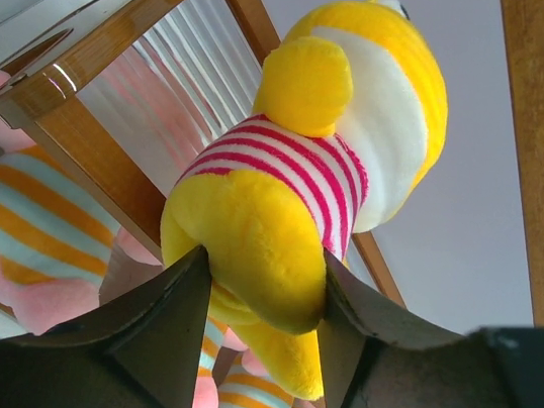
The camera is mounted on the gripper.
Input: Which is further into the scene, the surface at <248, 310> or the surface at <164, 307>?
Options: the surface at <164, 307> | the surface at <248, 310>
Output: the surface at <248, 310>
Input: Which is further into the scene, the surface at <93, 280> or the surface at <64, 123>?
Options: the surface at <93, 280> | the surface at <64, 123>
Output: the surface at <93, 280>
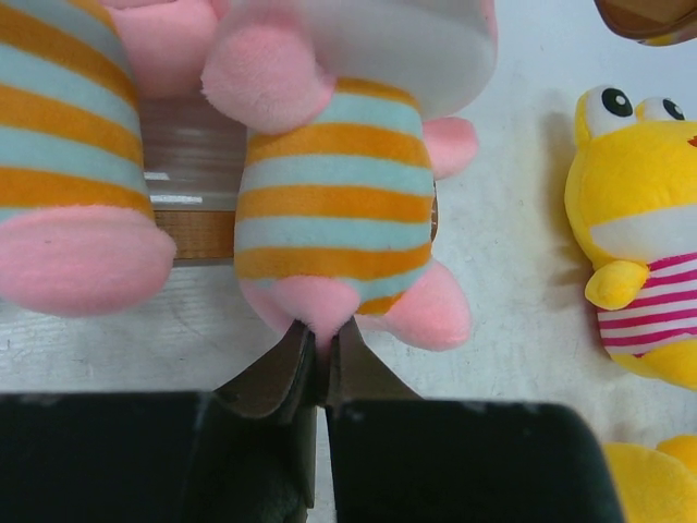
Input: Which is further into the scene, the surface at <111, 330> or the surface at <64, 302>?
Options: the surface at <111, 330> | the surface at <64, 302>
Output: the surface at <111, 330>
Input: Which is further into the scene, the surface at <267, 159> or the surface at <650, 77>?
Options: the surface at <650, 77> | the surface at <267, 159>
Output: the surface at <650, 77>
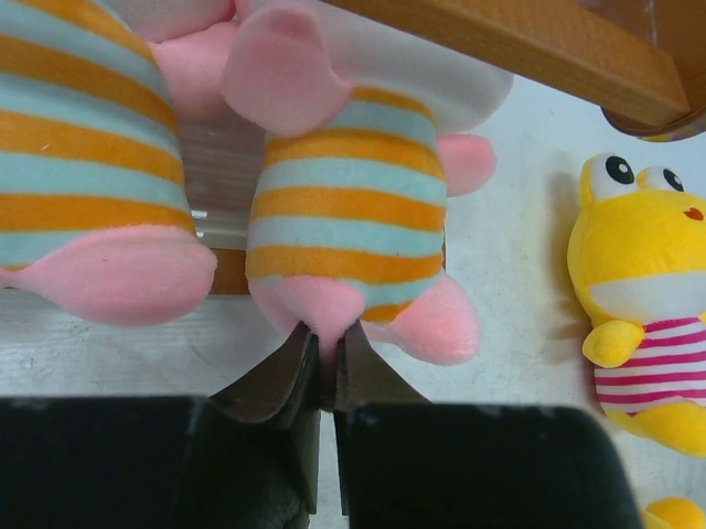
Input: Which is further into the scene, the surface at <301, 93> or the surface at <685, 182>?
Options: the surface at <301, 93> | the surface at <685, 182>
Output: the surface at <685, 182>
Input: Which is further into the scene, the surface at <417, 281> or the surface at <216, 142>?
Options: the surface at <417, 281> | the surface at <216, 142>
Output: the surface at <216, 142>
